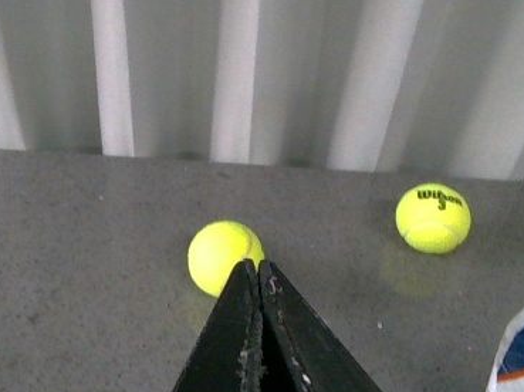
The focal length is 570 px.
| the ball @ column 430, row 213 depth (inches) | 21.2 |
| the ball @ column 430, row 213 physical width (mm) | 68 |
